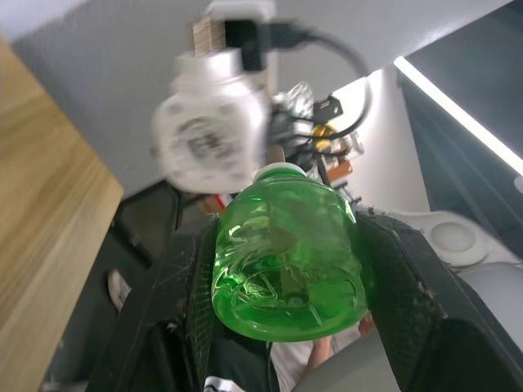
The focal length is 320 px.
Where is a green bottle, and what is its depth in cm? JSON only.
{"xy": [288, 285], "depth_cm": 8.8}
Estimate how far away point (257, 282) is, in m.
0.089
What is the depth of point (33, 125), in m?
0.454
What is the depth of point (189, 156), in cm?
15.6
